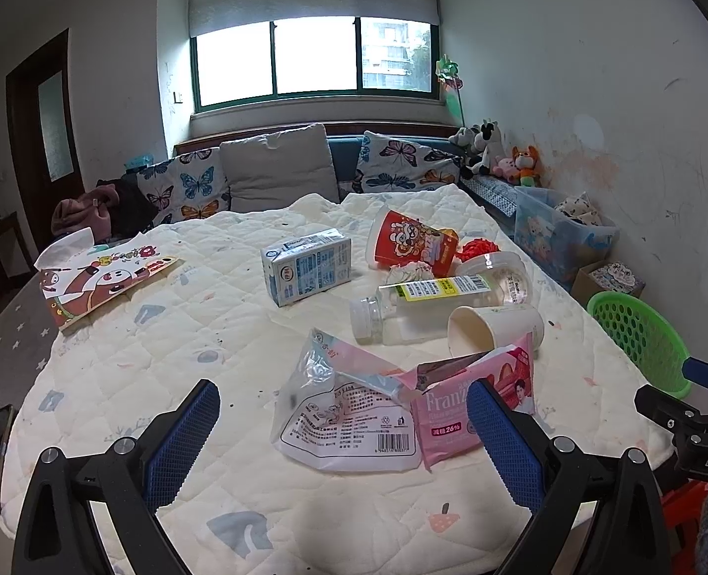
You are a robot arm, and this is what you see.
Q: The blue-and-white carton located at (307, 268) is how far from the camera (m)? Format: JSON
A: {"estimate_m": 0.360}
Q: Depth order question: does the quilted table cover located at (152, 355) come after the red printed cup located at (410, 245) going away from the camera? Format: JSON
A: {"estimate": false}
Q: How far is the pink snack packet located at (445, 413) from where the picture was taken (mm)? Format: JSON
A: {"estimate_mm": 197}
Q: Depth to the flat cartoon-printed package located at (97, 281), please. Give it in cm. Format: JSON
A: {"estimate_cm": 39.3}
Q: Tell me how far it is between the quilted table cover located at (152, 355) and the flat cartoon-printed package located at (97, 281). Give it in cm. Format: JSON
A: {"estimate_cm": 25.4}
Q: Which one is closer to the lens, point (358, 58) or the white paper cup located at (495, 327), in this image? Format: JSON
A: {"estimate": "white paper cup located at (495, 327)"}
